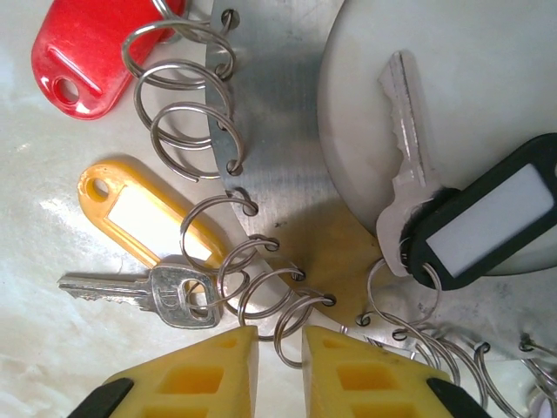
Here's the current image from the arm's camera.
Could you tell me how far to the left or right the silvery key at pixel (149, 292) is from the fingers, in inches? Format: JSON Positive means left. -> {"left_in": 1.6}
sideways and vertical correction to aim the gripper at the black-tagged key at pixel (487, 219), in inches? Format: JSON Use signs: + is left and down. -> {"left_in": -2.0, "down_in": -1.4}
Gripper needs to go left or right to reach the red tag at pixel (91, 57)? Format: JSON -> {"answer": "left"}
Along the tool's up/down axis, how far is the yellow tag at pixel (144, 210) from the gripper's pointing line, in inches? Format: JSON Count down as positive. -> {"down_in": -1.2}
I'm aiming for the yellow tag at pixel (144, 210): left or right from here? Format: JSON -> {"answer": "left"}
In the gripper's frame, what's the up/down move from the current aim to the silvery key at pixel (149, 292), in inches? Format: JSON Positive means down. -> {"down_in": -0.1}
